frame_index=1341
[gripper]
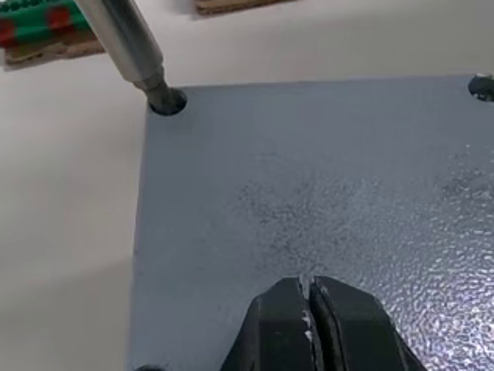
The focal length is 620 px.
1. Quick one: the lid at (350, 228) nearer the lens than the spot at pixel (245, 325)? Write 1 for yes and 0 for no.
0
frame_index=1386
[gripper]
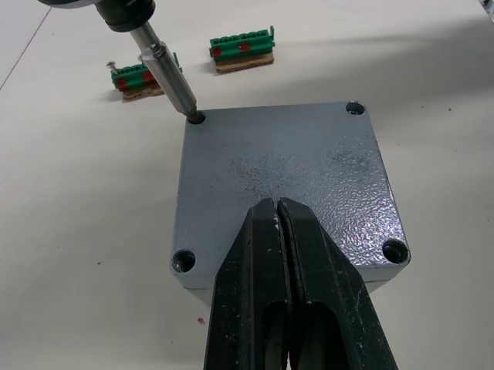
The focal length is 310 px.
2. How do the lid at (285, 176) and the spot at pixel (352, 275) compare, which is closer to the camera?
the spot at pixel (352, 275)
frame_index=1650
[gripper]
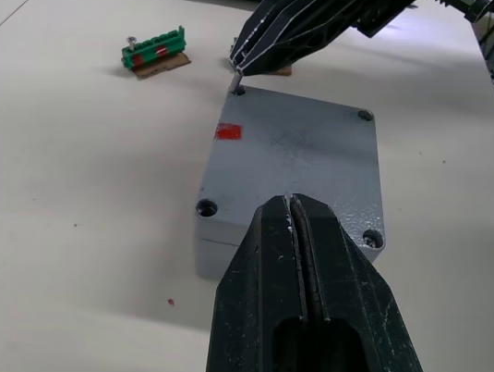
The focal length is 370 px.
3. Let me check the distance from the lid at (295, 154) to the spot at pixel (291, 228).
7.4 cm
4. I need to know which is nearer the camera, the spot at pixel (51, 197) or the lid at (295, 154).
the lid at (295, 154)
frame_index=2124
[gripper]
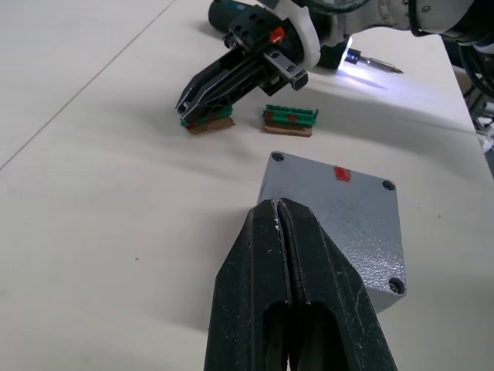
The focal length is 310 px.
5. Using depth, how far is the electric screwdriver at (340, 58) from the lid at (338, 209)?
23.2 cm
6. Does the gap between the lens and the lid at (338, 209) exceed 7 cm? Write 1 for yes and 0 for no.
1
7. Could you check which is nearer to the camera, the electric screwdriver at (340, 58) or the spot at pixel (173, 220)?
the spot at pixel (173, 220)
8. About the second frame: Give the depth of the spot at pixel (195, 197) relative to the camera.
10.7 cm
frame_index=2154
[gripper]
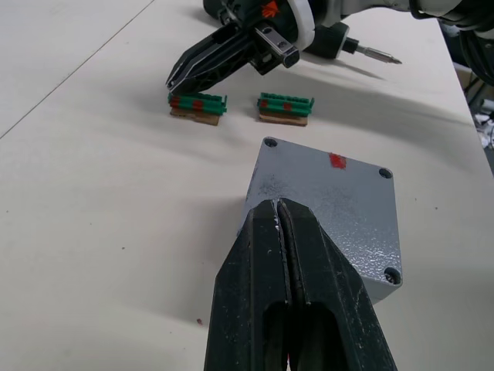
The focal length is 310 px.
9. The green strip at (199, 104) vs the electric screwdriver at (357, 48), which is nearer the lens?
the green strip
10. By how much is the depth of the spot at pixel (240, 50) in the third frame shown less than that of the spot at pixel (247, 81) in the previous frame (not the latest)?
5.6 cm
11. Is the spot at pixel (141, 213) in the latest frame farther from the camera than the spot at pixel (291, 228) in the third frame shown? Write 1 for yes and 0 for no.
1
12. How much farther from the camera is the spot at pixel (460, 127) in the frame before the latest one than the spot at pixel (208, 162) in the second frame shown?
19.1 cm
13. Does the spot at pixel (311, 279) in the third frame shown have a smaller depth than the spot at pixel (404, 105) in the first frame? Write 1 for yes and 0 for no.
1
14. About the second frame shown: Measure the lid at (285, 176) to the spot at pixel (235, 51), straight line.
13.4 cm
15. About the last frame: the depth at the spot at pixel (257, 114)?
25.3 cm
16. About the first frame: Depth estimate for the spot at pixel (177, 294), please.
10.2 cm
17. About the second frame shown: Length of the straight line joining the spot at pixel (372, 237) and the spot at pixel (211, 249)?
5.0 cm
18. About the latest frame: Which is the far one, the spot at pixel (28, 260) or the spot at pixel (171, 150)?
the spot at pixel (171, 150)
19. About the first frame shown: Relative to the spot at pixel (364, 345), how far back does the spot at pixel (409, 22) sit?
13.8 cm
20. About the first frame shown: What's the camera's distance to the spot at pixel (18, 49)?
21.0 cm
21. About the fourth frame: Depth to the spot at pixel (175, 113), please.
25.1 cm
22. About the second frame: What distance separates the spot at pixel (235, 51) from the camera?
20.8 cm
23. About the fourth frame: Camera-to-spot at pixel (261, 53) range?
21.7 cm
